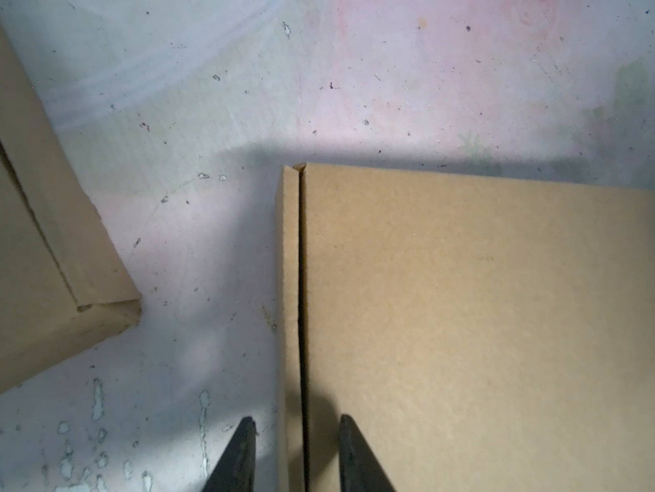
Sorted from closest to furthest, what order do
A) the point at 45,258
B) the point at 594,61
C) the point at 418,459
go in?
the point at 45,258 < the point at 418,459 < the point at 594,61

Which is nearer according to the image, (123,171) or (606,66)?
(123,171)

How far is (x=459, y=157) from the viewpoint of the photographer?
0.184 m

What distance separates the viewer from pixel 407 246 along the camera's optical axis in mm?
117

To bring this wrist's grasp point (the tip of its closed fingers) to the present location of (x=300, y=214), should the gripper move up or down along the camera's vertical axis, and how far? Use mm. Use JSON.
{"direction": "up", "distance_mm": 69}

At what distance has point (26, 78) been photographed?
4.48 inches

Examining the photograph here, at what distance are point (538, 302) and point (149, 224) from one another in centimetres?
18.2

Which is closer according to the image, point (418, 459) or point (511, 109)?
point (418, 459)

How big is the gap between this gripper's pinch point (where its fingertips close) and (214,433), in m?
0.056

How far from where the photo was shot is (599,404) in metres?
0.137

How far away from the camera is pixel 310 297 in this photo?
0.099 metres

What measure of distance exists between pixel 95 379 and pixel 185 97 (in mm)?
132

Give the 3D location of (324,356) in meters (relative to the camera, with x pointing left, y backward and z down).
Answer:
(0.001, -0.097, 0.037)

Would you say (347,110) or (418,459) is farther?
(347,110)

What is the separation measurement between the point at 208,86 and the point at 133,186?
0.201ft

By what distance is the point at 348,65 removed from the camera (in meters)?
0.169

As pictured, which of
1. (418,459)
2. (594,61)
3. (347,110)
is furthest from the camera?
(594,61)

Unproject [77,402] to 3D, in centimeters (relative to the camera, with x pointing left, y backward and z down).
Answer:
(11.0, -10.4, 6.4)

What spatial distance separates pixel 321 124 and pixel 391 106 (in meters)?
0.046

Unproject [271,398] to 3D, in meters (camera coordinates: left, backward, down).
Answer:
(0.028, -0.129, 0.070)

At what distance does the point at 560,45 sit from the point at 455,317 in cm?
21.2

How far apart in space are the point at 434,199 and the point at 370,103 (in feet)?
0.248

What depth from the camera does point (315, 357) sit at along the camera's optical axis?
9.5 centimetres

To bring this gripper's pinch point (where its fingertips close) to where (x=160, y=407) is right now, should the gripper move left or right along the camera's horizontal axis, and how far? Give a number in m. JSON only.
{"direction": "left", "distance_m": 0.064}

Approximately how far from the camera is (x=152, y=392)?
0.371 feet

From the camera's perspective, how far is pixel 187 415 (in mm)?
116

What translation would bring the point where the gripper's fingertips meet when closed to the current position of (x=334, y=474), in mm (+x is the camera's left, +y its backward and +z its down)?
(-15, -4, 17)
